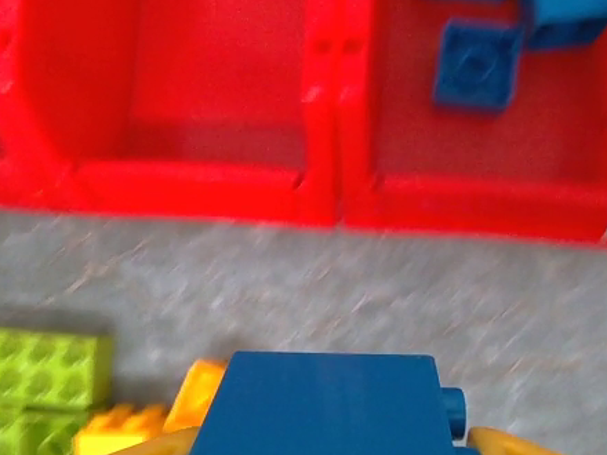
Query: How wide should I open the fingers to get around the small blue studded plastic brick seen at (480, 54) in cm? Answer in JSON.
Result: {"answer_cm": 3.2}
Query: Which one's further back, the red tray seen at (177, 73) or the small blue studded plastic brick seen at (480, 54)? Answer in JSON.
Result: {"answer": "red tray"}
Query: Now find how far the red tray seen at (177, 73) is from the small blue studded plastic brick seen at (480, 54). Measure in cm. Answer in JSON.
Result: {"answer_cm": 14.2}
